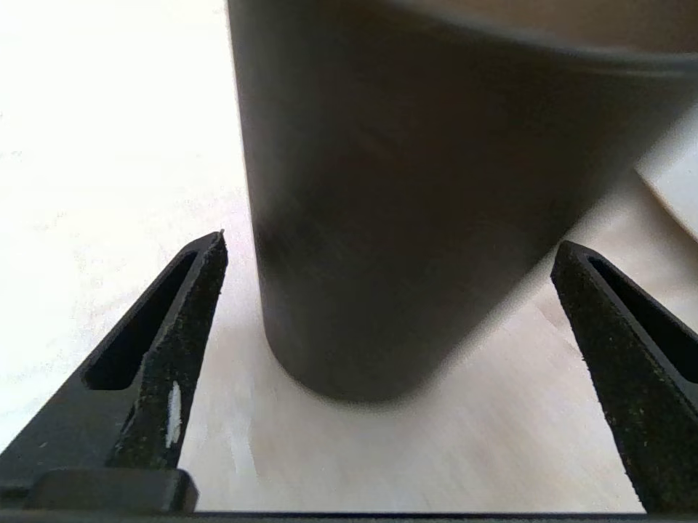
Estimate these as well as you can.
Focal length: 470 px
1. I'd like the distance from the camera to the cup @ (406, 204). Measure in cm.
7.5
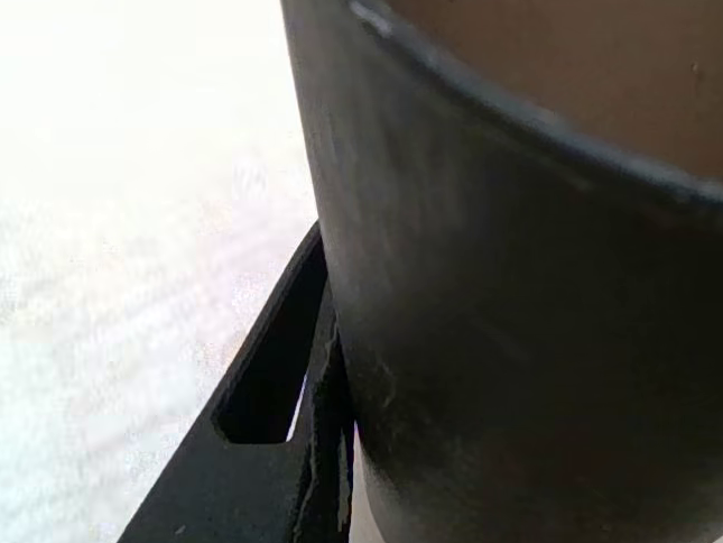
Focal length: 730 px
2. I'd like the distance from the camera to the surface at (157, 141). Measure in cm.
19.0
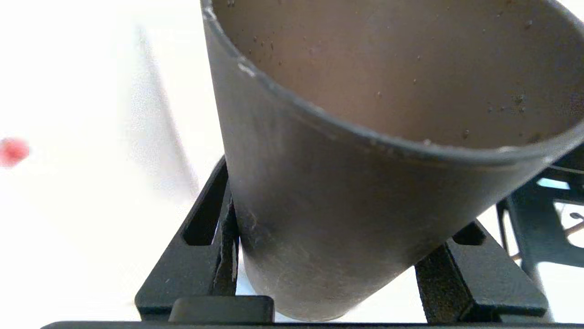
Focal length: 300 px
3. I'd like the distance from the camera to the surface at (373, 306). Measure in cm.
19.4
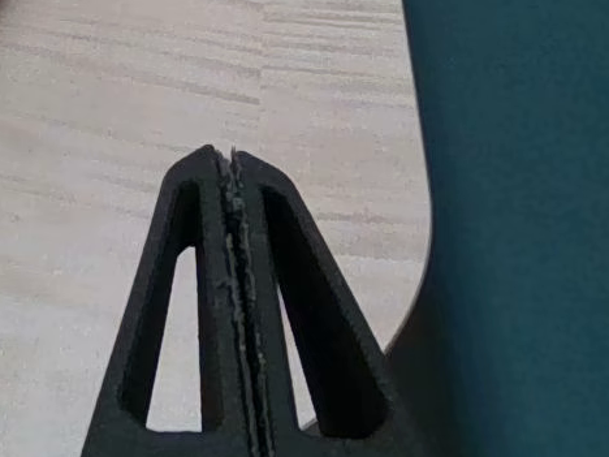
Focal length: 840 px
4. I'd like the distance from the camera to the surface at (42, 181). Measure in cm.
30.1
